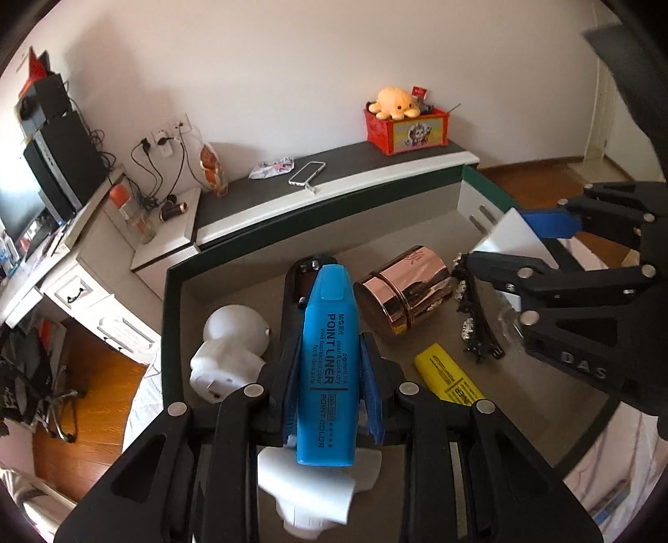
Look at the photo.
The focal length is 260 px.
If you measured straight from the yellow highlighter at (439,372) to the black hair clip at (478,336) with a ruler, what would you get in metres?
0.037
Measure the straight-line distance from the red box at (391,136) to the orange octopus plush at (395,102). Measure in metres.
0.143
